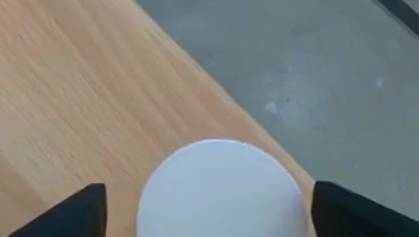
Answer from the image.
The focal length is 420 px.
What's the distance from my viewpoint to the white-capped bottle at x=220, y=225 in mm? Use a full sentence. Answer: The z-distance from the camera to the white-capped bottle at x=220, y=225 is 105 millimetres.
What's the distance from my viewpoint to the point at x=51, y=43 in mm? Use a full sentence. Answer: The z-distance from the camera to the point at x=51, y=43 is 182 millimetres.
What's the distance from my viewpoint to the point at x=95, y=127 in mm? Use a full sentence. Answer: The z-distance from the camera to the point at x=95, y=127 is 174 millimetres.
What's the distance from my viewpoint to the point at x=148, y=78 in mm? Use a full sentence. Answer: The z-distance from the camera to the point at x=148, y=78 is 185 millimetres.
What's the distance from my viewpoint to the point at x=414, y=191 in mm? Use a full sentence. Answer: The z-distance from the camera to the point at x=414, y=191 is 1288 millimetres.
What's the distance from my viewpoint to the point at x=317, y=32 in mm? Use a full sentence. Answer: The z-distance from the camera to the point at x=317, y=32 is 1425 millimetres.
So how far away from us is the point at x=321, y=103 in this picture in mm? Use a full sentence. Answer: Measured from the camera, the point at x=321, y=103 is 1336 millimetres away.
